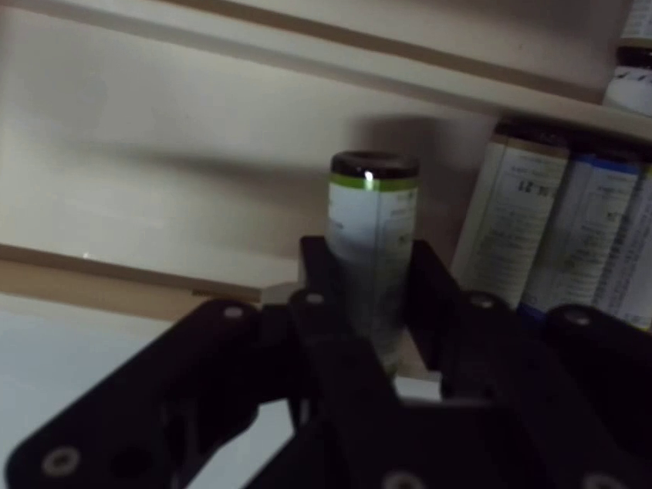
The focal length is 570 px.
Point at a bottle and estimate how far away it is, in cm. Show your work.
Location: (372, 215)
Edges: (336, 258), (408, 263)
Span in pixels = √((408 - 336)² + (263 - 258)²) = 72 px
Physical span ≈ 2.0 cm
Depth = focal length · physical span / span in pixels = 570 · 2.0 / 72 = 15.8 cm
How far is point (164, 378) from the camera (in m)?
0.10
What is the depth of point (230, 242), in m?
0.20
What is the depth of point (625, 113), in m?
0.17
